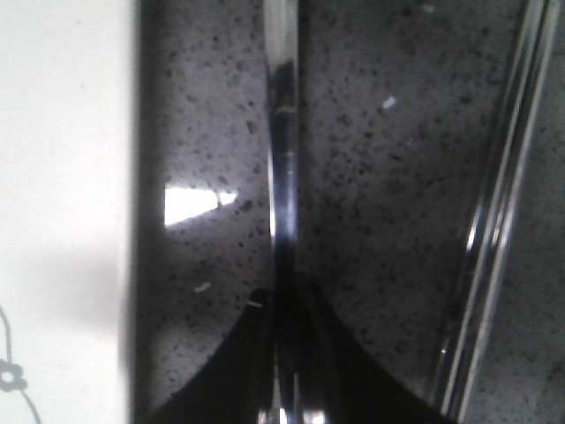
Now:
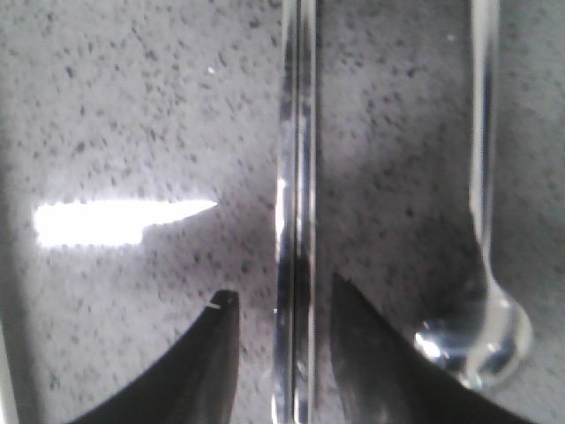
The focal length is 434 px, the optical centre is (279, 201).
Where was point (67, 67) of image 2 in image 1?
[250, 120]
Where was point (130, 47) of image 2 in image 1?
[322, 106]
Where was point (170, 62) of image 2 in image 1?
[363, 127]
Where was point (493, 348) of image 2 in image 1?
out of view
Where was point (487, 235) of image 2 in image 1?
out of view
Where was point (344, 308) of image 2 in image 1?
on the gripper
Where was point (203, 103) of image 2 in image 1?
[390, 174]
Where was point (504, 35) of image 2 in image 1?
out of view
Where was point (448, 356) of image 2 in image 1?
out of view
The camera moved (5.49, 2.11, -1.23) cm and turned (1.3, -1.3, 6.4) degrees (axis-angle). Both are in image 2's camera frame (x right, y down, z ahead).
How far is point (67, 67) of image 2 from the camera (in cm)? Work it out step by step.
Match in image 1: (250, 120)
Lens distortion: small
Corrected for the turn = (250, 120) rotated by (-1.3, 1.3, -6.4) degrees = (252, 133)
Parallax in x = 252 - 67 = 185 px
Pixels from centre = 252 - 279 = -27 px
Depth = (focal length * move right - pixels from centre * move ahead) / parallax = (434 * 5.49 - (-27) * (-1.23)) / 185 = (2382.66 - 33.21) / 185 = 2349.45 / 185 = 12.7 cm
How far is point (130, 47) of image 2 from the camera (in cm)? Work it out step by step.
Match in image 1: (322, 106)
Lens distortion: small
Corrected for the turn = (322, 106) rotated by (-1.3, 1.3, -6.4) degrees = (321, 111)
Parallax in x = 321 - 130 = 191 px
Pixels from centre = 321 - 279 = 42 px
Depth = (focal length * move right - pixels from centre * move ahead) / parallax = (434 * 5.49 - 42 * (-1.23)) / 191 = (2382.66 - (-51.66)) / 191 = 2434.32 / 191 = 12.7 cm
